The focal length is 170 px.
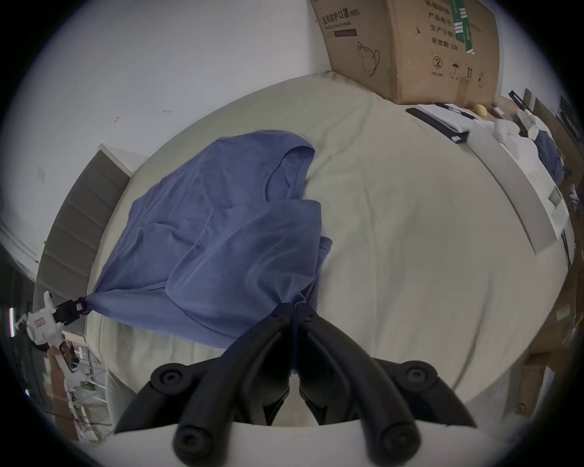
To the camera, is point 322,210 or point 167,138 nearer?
point 322,210

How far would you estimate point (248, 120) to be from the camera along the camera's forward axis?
1.489 feet

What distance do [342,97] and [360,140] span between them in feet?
0.83

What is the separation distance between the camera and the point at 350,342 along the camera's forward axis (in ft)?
0.21

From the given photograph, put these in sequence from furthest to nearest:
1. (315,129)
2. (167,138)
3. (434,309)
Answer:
(167,138) → (315,129) → (434,309)

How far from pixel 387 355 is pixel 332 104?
1.732 ft

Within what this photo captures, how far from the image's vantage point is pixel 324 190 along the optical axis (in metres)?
0.24

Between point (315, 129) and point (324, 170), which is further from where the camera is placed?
point (315, 129)

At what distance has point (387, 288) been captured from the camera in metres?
0.16

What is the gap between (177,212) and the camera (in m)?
0.31

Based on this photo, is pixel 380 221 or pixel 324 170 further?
pixel 324 170

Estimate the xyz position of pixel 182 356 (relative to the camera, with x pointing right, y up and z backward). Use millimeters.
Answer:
(-159, -179, -178)

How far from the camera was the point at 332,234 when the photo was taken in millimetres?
205

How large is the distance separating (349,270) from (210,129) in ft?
2.26

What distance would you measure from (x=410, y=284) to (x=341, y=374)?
15.0 centimetres

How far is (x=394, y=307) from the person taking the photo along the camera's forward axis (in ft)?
0.48

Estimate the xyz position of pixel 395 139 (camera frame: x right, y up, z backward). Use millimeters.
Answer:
(192, 175, -251)

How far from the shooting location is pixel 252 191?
266 millimetres

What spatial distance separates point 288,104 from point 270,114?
0.07 metres

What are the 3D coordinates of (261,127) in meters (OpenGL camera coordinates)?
(-0.081, 0.283, -0.399)

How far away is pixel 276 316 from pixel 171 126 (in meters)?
1.18

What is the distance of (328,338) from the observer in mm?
67

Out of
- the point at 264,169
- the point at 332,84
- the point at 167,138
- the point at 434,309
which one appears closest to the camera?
the point at 434,309
